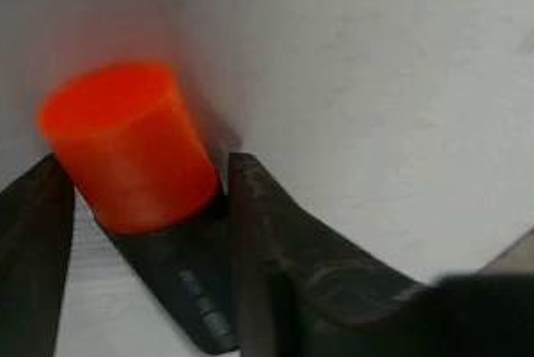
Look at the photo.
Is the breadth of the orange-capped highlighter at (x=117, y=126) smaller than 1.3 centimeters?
no
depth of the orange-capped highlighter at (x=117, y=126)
About 119 millimeters.
